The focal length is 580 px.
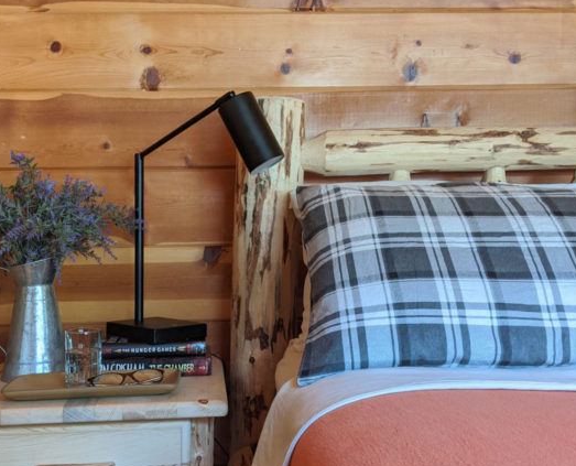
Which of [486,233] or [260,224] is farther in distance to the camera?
[260,224]

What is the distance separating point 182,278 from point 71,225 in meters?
0.42

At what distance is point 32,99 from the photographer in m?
1.48

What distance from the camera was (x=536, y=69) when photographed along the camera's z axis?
5.04 ft

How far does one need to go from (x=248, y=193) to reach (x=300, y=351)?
1.29 feet

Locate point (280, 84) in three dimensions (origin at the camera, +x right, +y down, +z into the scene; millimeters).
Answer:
(-20, -385, 1499)

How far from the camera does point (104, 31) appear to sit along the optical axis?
148 cm

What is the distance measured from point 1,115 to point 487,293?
1.24m

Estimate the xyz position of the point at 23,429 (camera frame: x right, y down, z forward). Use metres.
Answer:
(-0.45, 0.34, 0.99)

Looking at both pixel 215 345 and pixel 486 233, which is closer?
pixel 486 233

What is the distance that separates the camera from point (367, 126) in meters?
1.52

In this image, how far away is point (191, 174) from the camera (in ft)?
4.98

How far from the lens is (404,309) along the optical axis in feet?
3.22

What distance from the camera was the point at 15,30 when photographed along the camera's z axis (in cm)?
147

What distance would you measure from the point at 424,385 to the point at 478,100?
959 mm

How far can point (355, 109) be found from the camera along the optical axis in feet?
4.98

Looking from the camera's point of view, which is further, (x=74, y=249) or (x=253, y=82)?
(x=253, y=82)

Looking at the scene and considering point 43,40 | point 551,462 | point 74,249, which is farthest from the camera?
point 43,40

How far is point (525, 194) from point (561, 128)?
384 millimetres

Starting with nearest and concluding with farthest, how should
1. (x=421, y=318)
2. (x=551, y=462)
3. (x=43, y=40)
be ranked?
(x=551, y=462) < (x=421, y=318) < (x=43, y=40)

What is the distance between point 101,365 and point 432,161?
0.89 m

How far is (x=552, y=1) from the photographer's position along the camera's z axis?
5.00ft

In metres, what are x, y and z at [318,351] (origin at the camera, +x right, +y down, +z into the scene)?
(0.05, 0.20, 0.96)
